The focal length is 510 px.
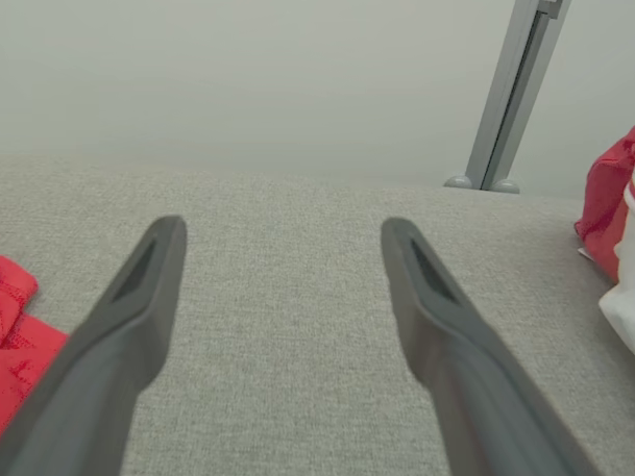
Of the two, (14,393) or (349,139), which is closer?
(14,393)

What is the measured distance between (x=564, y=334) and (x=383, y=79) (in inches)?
18.28

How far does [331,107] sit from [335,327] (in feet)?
1.549

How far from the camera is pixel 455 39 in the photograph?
63.9 cm

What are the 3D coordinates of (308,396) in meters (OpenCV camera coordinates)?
(-0.004, 0.070, 0.234)

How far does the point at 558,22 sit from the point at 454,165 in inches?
8.76

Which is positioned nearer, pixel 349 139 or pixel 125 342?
pixel 125 342

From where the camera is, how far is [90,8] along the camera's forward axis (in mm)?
612

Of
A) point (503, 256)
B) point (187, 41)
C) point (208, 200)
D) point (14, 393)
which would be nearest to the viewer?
point (14, 393)

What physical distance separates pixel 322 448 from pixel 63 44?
0.632m

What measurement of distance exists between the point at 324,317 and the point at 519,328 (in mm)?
105

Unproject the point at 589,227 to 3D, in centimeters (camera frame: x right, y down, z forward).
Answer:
(17.7, -0.7, 34.1)

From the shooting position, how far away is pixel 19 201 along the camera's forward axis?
1.146 ft

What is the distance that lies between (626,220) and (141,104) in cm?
59.7

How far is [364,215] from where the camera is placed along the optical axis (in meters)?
0.374

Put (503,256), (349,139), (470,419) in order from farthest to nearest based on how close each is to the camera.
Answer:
1. (349,139)
2. (503,256)
3. (470,419)

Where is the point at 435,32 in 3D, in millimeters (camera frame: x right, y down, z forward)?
(147, -257, 634)

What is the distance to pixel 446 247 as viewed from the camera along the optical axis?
348mm

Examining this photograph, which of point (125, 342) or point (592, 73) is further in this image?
point (592, 73)

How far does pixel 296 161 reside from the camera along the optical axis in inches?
28.67

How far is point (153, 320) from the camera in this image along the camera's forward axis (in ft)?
0.268

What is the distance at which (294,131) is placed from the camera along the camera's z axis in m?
0.706

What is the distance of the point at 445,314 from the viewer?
0.081 metres
